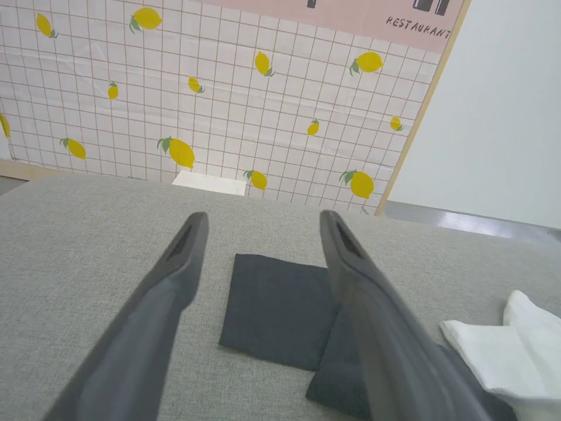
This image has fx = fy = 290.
Given 18 centimeters, is the flat sleeve at (276, 304) nearer the camera than that? -> no
Which is the closer of the two, the spot at pixel (308, 216) or the lemon-patterned wall panel at (230, 88)? Answer in a sentence. -> For the spot at pixel (308, 216) versus the lemon-patterned wall panel at (230, 88), closer to the camera is the spot at pixel (308, 216).
How far does the spot at pixel (543, 335) lie from the point of view of this shot? Answer in a sentence. -> From the viewpoint of this photo, the spot at pixel (543, 335) is 28.9 centimeters away.
the depth at the spot at pixel (262, 35)? Answer in a sentence. -> The spot at pixel (262, 35) has a depth from the camera of 72.1 centimeters.
depth of the spot at pixel (246, 237)
Answer in a sentence. -> Looking through the camera, the spot at pixel (246, 237) is about 32.3 centimeters away.
